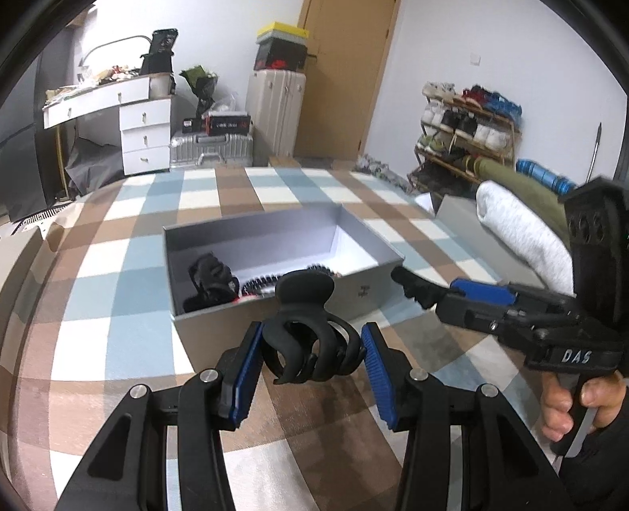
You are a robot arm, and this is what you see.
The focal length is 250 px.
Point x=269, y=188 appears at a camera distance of 41.7 cm.
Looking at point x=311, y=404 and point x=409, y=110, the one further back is point x=409, y=110.
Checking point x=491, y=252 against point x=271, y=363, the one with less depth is point x=271, y=363.
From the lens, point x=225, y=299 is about 16.4 cm away.
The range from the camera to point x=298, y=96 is 131.9 cm.
